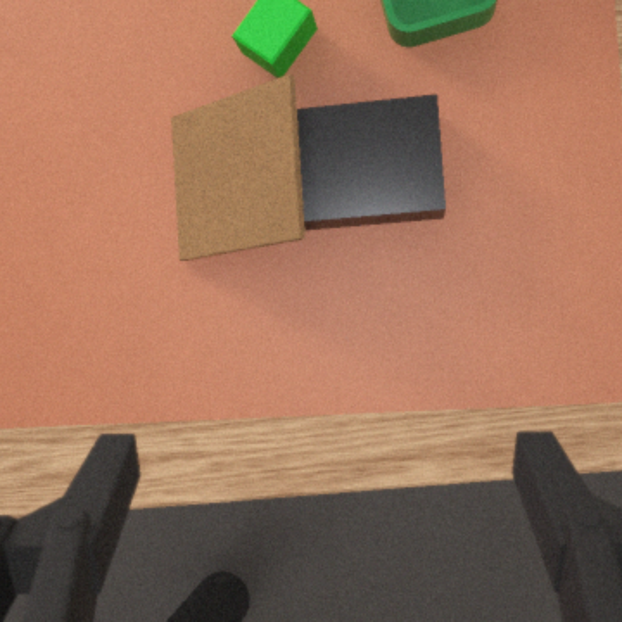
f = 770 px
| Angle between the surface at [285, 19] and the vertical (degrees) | 89 deg |
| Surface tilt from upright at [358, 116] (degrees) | 90 deg |
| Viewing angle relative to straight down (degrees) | 8 deg |
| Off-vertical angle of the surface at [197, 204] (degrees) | 58 deg |
